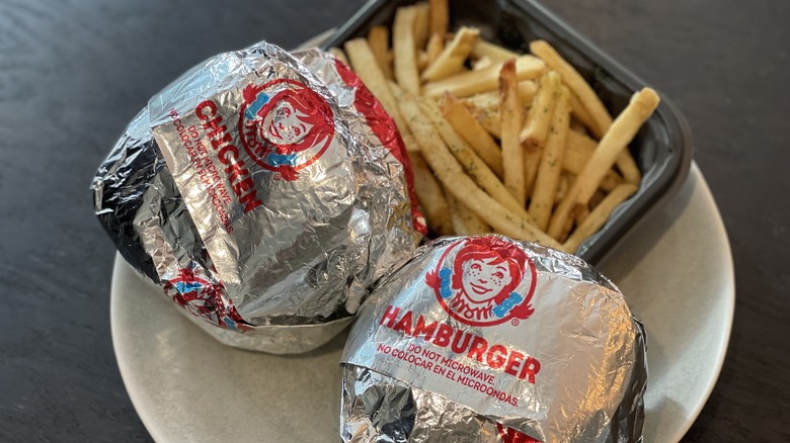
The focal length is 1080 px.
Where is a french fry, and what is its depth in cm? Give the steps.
Position in the image: (464, 181)
Opposite edges: (399, 100), (557, 248)
Size in the image = sqrt((557 - 399)^2 + (248 - 100)^2) = 216 px
Actual size ≈ 7.5 cm
Distance = focal length * actual size / size in the image = 1080 * 7.5 / 216 = 37.5 cm
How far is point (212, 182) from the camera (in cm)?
33.0
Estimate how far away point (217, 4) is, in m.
0.495
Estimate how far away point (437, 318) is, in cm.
32.4
